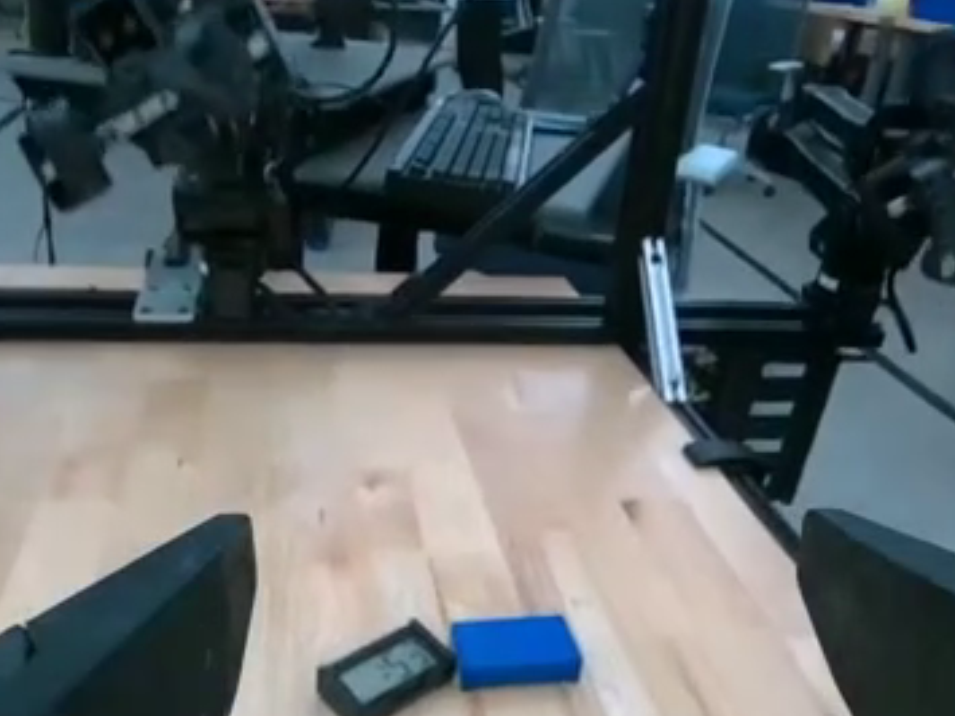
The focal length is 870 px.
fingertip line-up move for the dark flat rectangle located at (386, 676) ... left: 2 in, then down: 9 in
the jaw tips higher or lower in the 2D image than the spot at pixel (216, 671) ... higher
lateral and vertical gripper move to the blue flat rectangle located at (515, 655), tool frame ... right: 1 in, then down: 9 in
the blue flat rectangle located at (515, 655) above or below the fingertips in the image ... below
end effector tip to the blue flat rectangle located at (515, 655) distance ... 14 in
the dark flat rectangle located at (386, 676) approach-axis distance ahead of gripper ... 10 in
